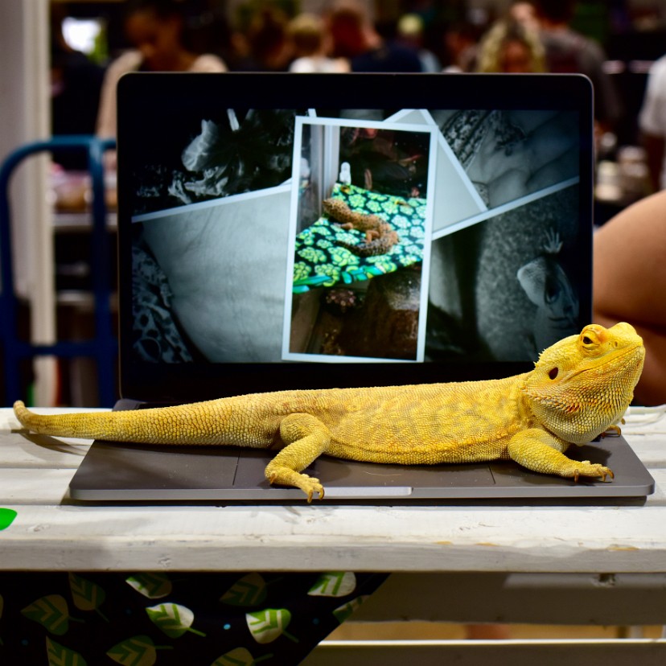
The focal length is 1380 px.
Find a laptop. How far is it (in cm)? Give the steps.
Pixel: (335, 282)
Edge pixels: (122, 310), (589, 210)
Size in the image = √((589 - 122)² + (310 - 210)²) = 478 px
Actual size ≈ 34.7 cm
Depth = focal length × actual size / size in the image = 1380 × 34.7 / 478 = 100.2 cm
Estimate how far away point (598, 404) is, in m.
0.878
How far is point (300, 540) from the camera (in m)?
0.824
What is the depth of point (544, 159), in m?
1.001
